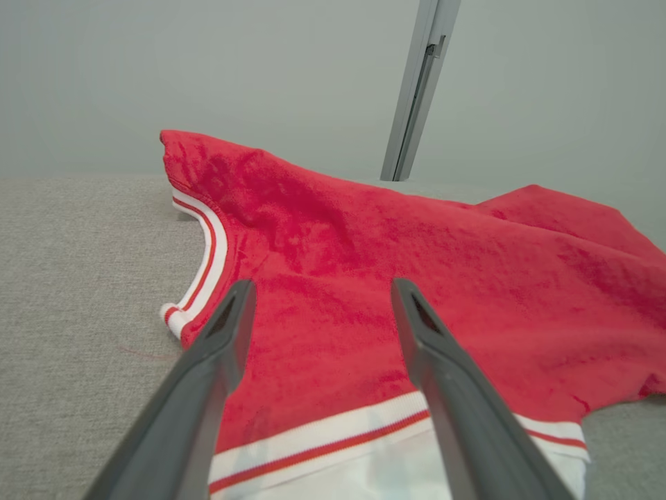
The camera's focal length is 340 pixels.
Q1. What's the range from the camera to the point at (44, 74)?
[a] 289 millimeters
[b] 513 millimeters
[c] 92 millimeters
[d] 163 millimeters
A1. b

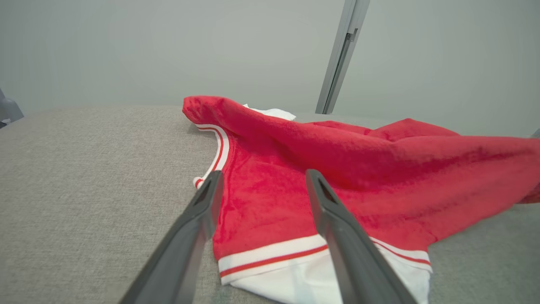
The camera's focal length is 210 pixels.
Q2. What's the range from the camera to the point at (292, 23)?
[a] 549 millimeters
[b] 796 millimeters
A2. a

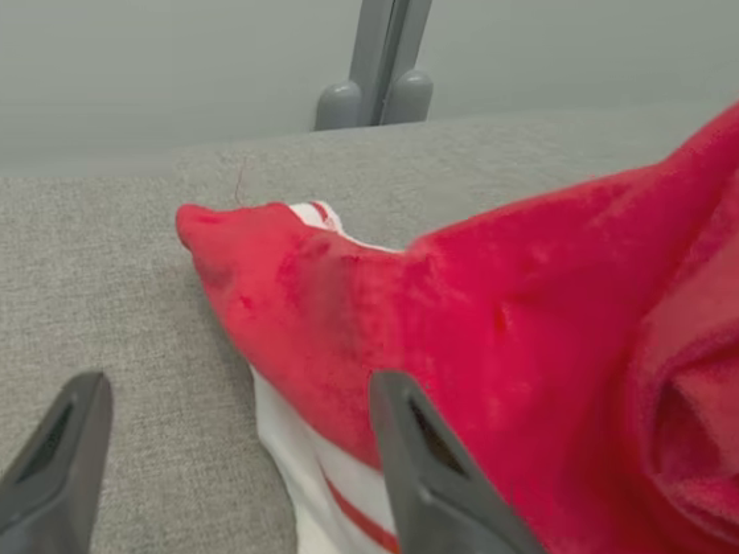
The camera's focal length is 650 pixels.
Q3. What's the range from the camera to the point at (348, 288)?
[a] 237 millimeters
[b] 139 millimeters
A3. b

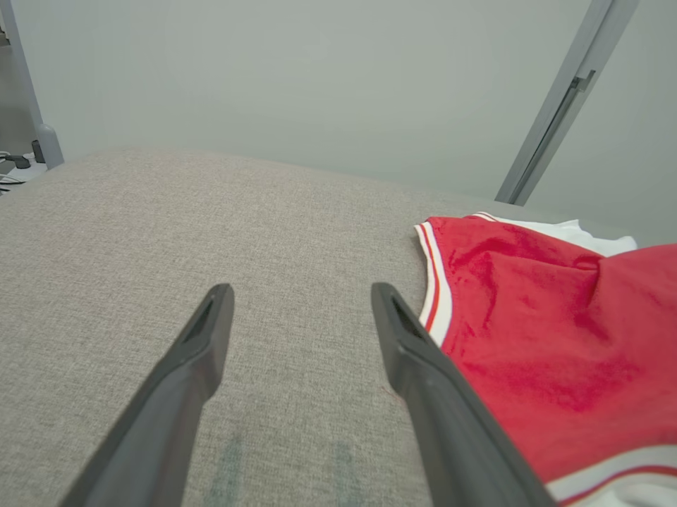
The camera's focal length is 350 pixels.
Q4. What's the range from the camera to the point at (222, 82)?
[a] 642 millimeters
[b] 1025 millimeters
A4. a

